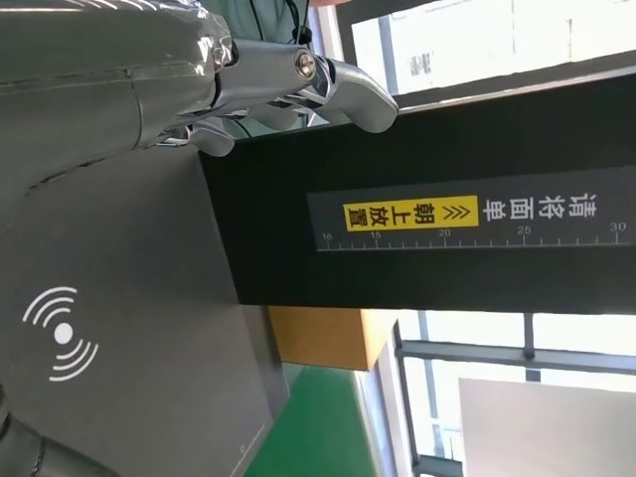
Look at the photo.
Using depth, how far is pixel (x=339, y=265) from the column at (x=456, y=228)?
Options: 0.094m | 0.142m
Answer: 0.094m
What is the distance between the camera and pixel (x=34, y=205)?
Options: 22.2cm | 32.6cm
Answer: 22.2cm
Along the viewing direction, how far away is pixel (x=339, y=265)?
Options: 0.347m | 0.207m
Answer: 0.347m
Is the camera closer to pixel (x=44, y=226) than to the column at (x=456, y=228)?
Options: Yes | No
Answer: Yes
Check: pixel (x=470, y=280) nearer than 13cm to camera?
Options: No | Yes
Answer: No
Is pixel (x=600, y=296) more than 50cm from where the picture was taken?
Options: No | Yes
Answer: No
